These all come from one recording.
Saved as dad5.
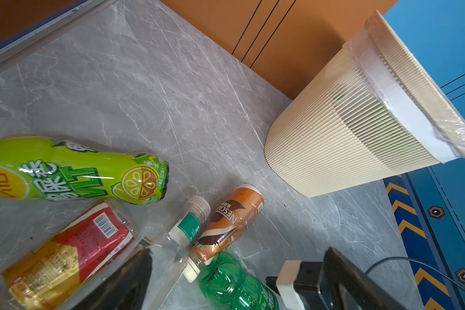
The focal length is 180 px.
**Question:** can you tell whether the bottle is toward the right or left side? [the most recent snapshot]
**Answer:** Left.

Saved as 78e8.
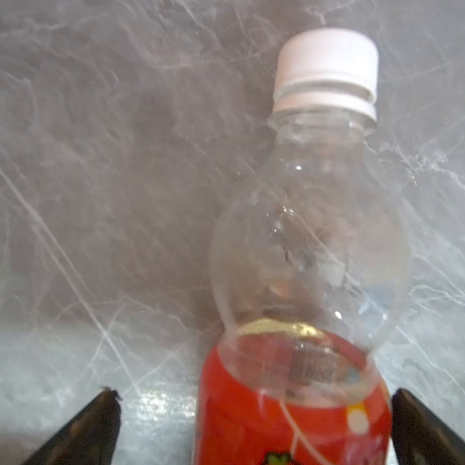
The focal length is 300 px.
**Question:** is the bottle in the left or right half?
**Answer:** Right.

